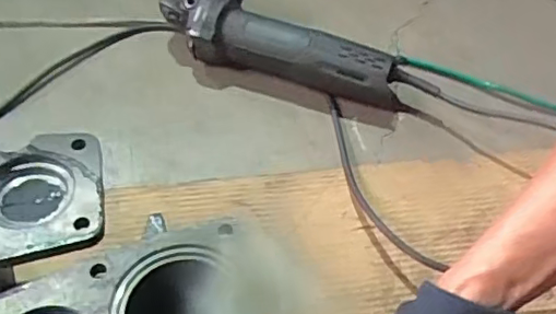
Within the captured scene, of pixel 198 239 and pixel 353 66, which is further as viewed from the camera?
pixel 353 66

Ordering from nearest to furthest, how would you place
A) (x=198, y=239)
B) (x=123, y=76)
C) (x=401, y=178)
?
(x=198, y=239) → (x=401, y=178) → (x=123, y=76)

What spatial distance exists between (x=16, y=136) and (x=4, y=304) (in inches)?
12.15

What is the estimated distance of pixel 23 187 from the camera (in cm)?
46.6

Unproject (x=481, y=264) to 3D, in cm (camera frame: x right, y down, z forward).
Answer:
(11.8, 6.2, 37.5)

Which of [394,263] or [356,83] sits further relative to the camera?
[356,83]

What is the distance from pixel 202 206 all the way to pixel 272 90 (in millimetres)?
168

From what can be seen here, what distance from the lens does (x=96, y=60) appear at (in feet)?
2.338

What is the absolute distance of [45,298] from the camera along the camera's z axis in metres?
0.401

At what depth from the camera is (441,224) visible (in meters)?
0.607

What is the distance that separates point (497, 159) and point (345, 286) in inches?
8.80

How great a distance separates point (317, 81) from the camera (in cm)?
69.2

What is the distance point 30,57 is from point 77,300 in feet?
1.462

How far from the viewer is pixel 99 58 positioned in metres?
0.718

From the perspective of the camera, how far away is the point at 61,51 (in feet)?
2.541

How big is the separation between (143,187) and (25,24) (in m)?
0.287

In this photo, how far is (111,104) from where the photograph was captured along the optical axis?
0.687 m

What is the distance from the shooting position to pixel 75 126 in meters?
0.681

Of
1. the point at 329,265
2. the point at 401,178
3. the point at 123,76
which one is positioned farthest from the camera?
the point at 123,76

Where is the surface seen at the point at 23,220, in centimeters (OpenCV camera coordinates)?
(-17.5, 4.3, 45.2)

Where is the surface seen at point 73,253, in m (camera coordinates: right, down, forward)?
(-0.133, 0.062, 0.427)

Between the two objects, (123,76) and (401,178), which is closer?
(401,178)

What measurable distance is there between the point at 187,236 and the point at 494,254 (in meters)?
0.193
